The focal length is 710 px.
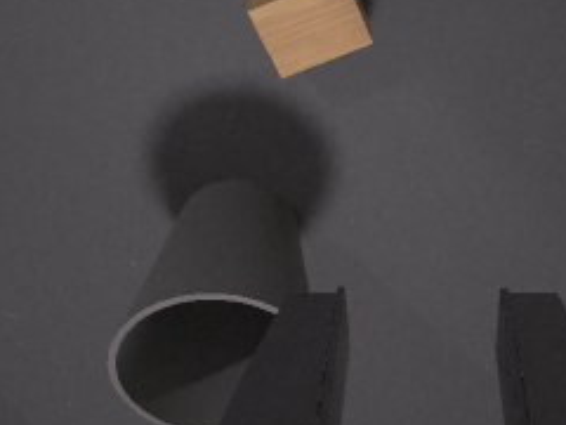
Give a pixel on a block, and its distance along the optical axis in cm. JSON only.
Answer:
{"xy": [310, 17], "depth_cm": 29.0}

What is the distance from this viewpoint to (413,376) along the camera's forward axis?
1.453ft

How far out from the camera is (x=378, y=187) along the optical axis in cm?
36.2

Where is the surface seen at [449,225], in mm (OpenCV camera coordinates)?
(89, 7, 374)

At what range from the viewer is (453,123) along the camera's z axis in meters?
0.339

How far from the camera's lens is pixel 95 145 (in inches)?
14.02

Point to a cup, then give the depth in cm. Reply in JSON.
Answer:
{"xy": [206, 338], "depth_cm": 35.8}

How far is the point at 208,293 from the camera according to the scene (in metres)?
0.276

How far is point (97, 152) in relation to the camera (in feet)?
1.176

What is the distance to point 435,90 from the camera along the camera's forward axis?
0.330 meters

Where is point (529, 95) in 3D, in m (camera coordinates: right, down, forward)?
(0.117, -0.056, 0.328)

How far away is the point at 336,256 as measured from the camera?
38.9 centimetres
